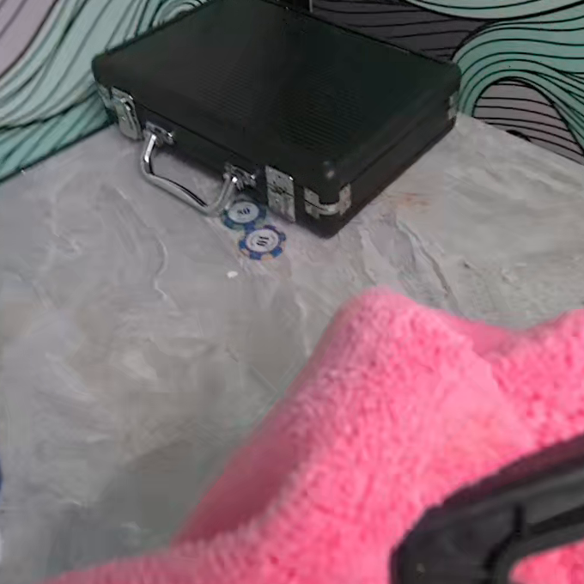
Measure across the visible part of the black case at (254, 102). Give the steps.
Real size ≈ 31.0 cm
Edge pixels: (109, 50), (413, 159)
Size in pixels = √((413 - 109)² + (159 - 50)²) = 323 px
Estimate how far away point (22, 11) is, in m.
0.537
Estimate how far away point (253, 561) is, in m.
0.075
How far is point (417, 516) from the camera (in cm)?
7.5
